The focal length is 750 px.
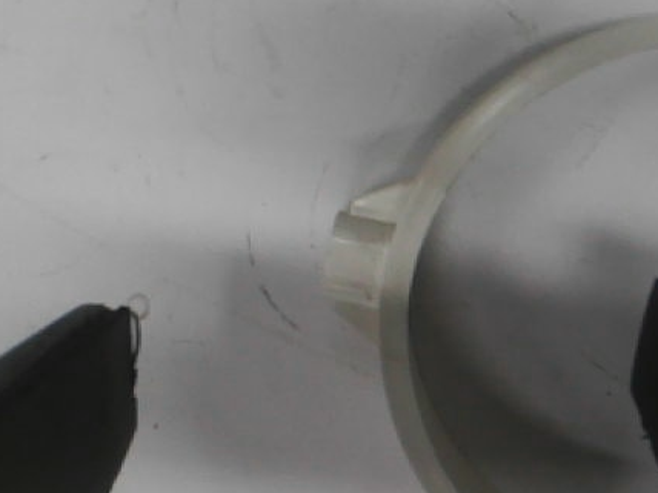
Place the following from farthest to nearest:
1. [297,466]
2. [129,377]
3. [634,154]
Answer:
[297,466] > [634,154] > [129,377]

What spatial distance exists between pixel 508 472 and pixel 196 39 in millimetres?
115

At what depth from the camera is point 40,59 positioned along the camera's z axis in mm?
163

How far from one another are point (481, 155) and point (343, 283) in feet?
0.13

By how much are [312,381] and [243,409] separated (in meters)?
0.02

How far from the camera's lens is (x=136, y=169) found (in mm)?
165

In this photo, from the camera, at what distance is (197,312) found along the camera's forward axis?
6.67 inches

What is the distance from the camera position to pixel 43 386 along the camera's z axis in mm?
84

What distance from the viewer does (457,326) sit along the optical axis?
163 mm

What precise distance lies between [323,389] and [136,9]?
3.57 inches

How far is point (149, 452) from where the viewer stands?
6.95 inches

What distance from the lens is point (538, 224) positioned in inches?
6.20

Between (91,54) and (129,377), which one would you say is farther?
(91,54)

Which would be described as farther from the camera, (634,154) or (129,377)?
(634,154)

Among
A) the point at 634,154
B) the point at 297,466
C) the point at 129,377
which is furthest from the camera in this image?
the point at 297,466

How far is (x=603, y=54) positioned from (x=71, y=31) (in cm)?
11.1

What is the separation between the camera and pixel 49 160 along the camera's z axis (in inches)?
6.57

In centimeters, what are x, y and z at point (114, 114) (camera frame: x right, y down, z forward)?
(-4.6, -2.8, 16.3)

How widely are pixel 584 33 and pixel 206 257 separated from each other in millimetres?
93

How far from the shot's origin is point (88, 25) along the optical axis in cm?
16.0

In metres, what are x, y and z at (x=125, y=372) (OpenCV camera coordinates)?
(-0.027, 0.016, 0.104)

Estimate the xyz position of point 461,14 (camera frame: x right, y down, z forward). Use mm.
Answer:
(27, -48, 151)

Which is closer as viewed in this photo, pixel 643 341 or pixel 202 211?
pixel 643 341
